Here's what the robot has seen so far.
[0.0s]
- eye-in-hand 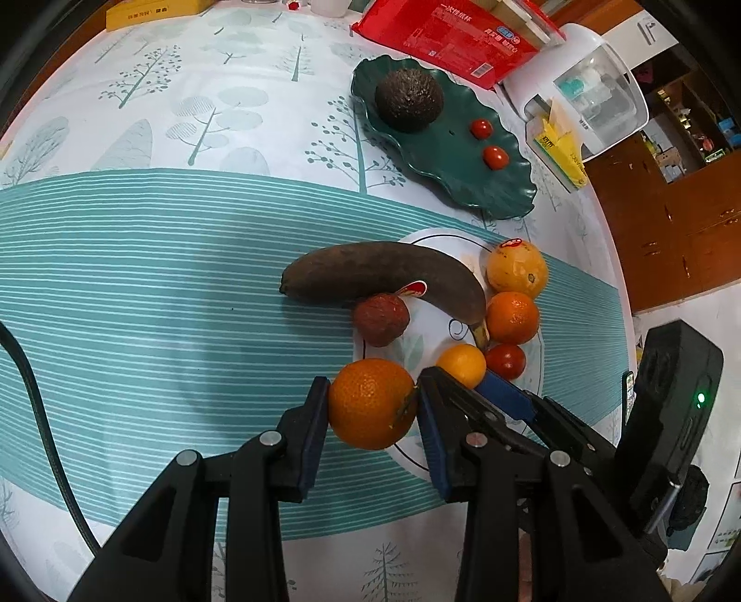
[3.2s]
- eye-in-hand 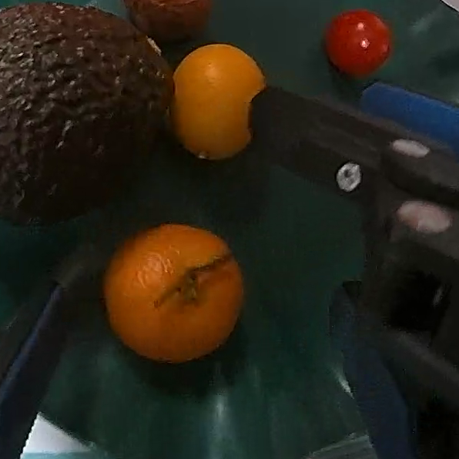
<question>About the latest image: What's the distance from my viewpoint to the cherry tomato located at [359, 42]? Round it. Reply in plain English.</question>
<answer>Somewhere near 17 centimeters.</answer>
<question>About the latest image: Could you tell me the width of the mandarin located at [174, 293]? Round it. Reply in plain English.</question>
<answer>Just about 4 centimeters.</answer>
